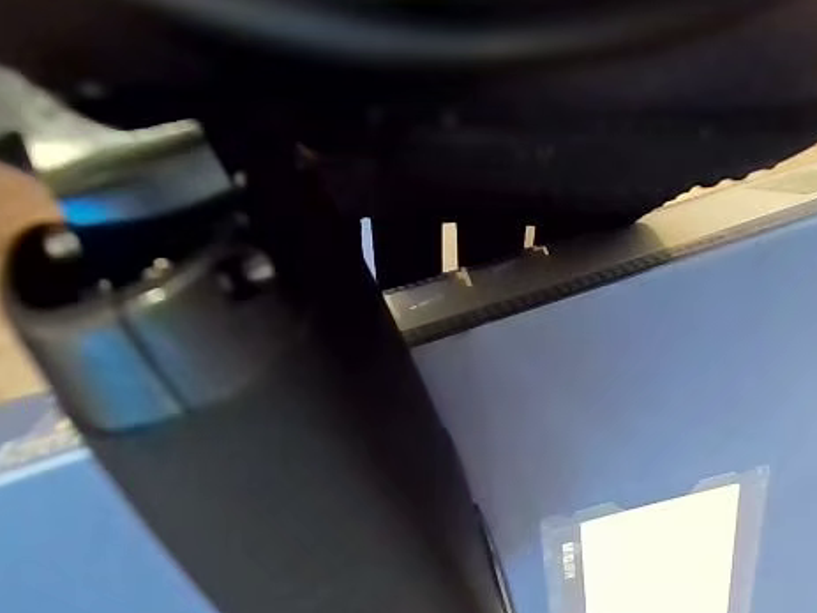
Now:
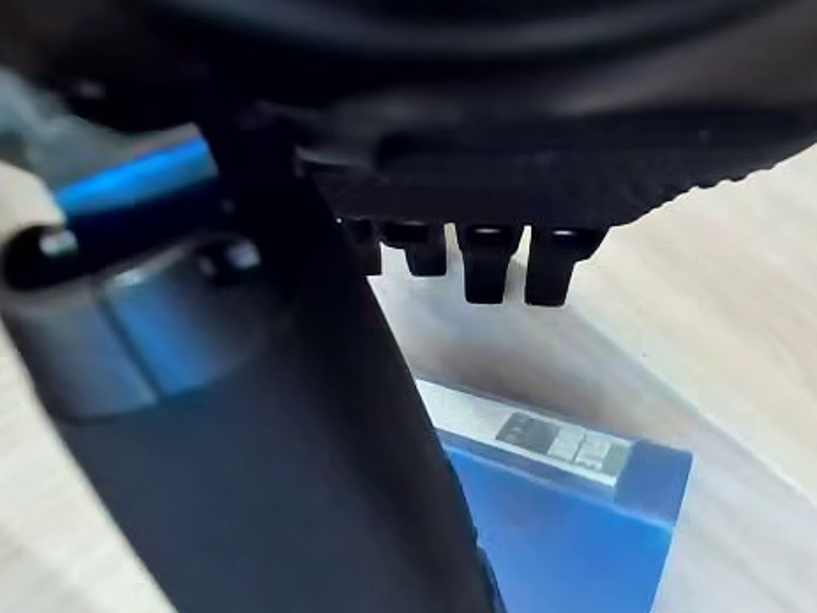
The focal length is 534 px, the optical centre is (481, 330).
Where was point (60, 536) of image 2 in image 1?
hidden
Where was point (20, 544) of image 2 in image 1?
hidden
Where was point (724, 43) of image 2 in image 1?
on the gripper
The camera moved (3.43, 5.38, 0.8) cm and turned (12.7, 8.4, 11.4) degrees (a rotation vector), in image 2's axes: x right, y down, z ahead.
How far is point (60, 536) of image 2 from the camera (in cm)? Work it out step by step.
Match in image 1: hidden, so can't triangulate
Depth by eye ~ 37.3 cm
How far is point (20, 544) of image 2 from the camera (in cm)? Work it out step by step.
Match in image 1: hidden, so can't triangulate
Depth by eye ~ 36.0 cm
